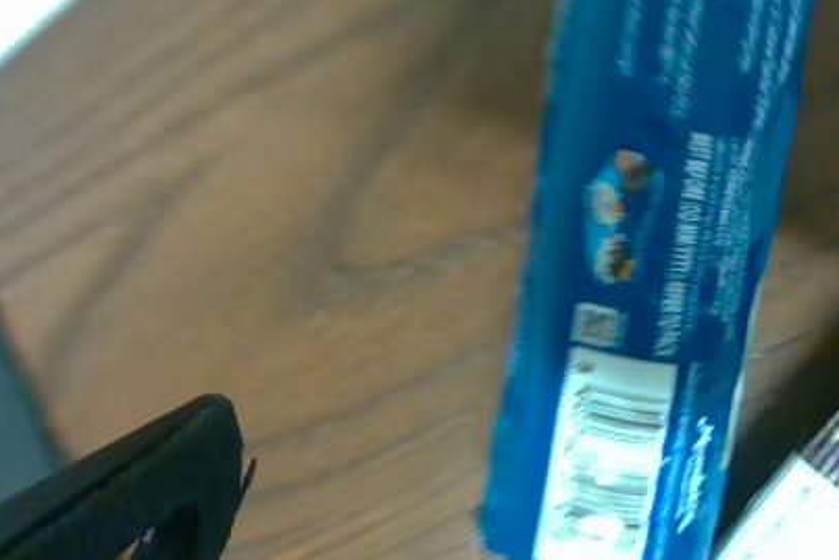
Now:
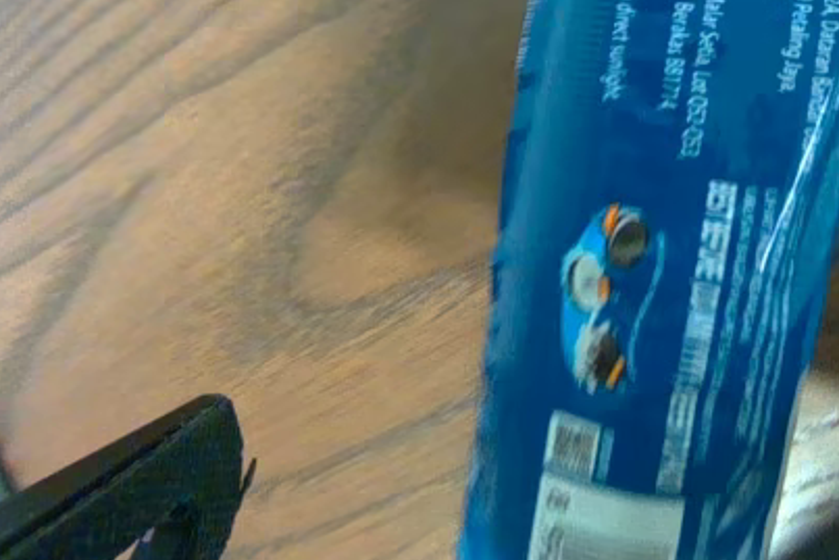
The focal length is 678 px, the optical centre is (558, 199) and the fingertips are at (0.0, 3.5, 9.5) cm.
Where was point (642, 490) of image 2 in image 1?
[646, 357]
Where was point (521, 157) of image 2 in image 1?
[556, 121]
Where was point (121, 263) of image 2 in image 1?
[174, 238]
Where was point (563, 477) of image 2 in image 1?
[588, 350]
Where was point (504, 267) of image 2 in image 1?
[542, 202]
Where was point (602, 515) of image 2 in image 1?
[617, 376]
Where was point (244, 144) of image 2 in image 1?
[301, 131]
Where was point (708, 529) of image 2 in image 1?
[694, 389]
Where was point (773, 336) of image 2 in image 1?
[739, 242]
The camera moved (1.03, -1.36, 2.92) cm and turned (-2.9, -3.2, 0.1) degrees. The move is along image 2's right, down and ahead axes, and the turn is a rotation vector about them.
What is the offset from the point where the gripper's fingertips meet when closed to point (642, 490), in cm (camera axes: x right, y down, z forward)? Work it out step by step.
Same point in image 1: (646, 357)
Lens distortion: small
Corrected for the turn = (646, 357) rotated by (2.9, 3.2, -0.1) degrees = (684, 322)
Parallax in y = 322 - 490 = -168 px
Pixels from centre = 322 - 199 = 123 px
Depth = (focal length * move down - pixels from centre * move ahead) / parallax = (678 * (-1.36) - 123 * 2.92) / (-168) = (-922.08 - 359.16) / (-168) = -1281.24 / (-168) = 7.6 cm
Right of the camera = (x - centre x) * depth / focal length = (642 - 558) * 7.6 / 678 = 0.9 cm
Down from the camera = (y - centre y) * depth / focal length = (490 - 199) * 7.6 / 678 = 3.3 cm
Offset = (right, down, depth) - fingertips = (0.9, 3.3, 7.6) - (0.0, 3.5, 9.5) = (0.9, -0.2, -1.9) cm
Between the fingers? yes
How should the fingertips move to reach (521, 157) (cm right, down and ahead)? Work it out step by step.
Same point in image 1: (556, 121)
Lens distortion: small
Corrected for the turn = (556, 121) rotated by (2.9, 3.2, -0.1) degrees = (594, 86)
Parallax in x = 594 - 521 = 73 px
Pixels from centre = 594 - 558 = 36 px
Depth = (focal length * move right - pixels from centre * move ahead) / parallax = (678 * 1.03 - 36 * 2.92) / 73 = (698.34 - 105.12) / 73 = 593.22 / 73 = 8.1 cm
Right of the camera = (x - centre x) * depth / focal length = (521 - 558) * 8.1 / 678 = -0.4 cm
Down from the camera = (y - centre y) * depth / focal length = (157 - 199) * 8.1 / 678 = -0.5 cm
Offset = (right, down, depth) - fingertips = (-0.4, -0.5, 8.1) - (0.0, 3.5, 9.5) = (-0.4, -4.0, -1.4) cm
Between the fingers? no
